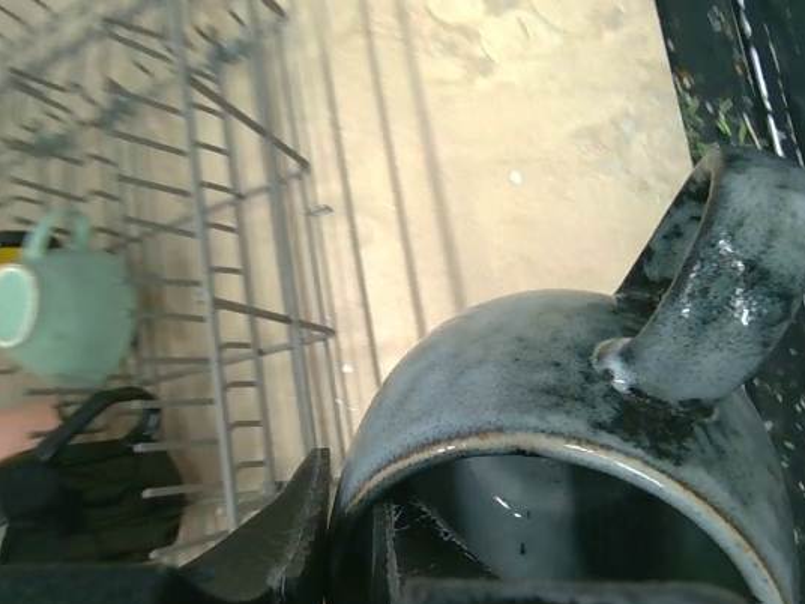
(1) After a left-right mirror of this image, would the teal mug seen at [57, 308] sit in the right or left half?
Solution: right
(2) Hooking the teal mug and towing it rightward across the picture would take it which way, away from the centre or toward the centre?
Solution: toward the centre
